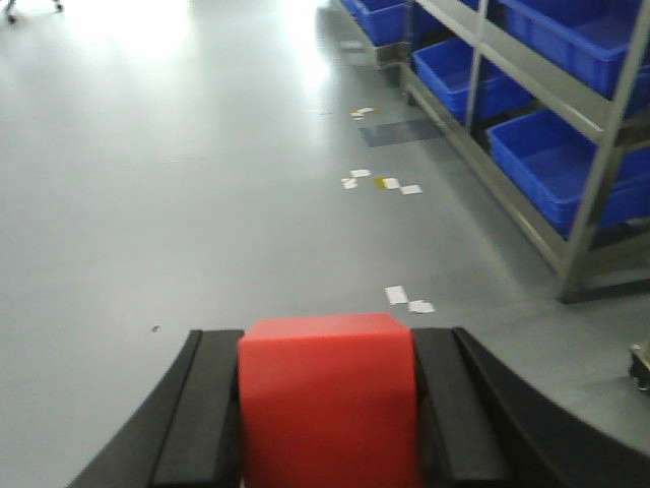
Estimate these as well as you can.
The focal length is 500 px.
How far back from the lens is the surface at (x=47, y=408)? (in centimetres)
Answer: 121.3 centimetres.
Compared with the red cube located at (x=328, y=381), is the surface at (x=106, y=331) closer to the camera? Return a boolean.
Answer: False
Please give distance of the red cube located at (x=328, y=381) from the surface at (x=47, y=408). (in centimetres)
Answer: 136.2 centimetres.
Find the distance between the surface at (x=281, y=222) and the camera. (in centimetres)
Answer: 174.1 centimetres.
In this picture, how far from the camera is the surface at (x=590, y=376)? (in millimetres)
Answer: 1214 millimetres.
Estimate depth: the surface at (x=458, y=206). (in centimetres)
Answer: 176.3 centimetres.
